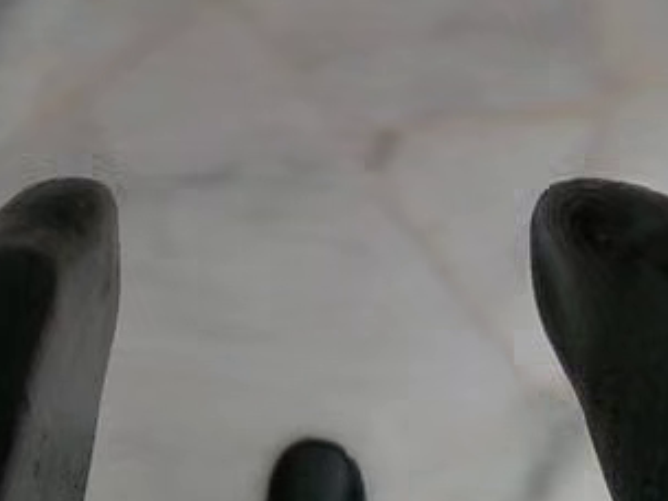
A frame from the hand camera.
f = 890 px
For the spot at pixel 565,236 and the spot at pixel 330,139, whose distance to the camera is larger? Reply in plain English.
Of the spot at pixel 565,236 and the spot at pixel 330,139, the one farther from the camera is the spot at pixel 330,139.
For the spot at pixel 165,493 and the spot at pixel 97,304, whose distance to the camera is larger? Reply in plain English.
Of the spot at pixel 165,493 and the spot at pixel 97,304, the one farther from the camera is the spot at pixel 165,493.
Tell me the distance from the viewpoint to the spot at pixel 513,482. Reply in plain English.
The range from the camera to the spot at pixel 513,482 is 64.9 centimetres.
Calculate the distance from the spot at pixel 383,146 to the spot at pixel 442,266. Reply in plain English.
The spot at pixel 442,266 lies at a distance from the spot at pixel 383,146 of about 10.5 centimetres.
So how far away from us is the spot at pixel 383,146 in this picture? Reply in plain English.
From where the picture was taken, the spot at pixel 383,146 is about 70.0 centimetres away.
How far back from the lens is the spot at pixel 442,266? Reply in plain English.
Along the camera's viewing axis, the spot at pixel 442,266 is 67.1 centimetres out.
